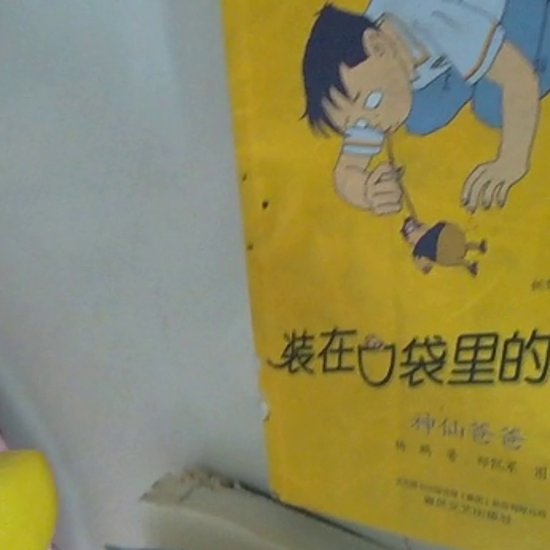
Question: What translation, sideways and vertical only, points the jaws at the yellow book @ column 490, row 198? I need it in cm.
Answer: 3.2 to the right, 1.3 up

Question: What's the forward offset of the yellow book @ column 490, row 198 from the fingertips along the tool axis? I need it in cm. Leave out the unit.
Answer: 8.5

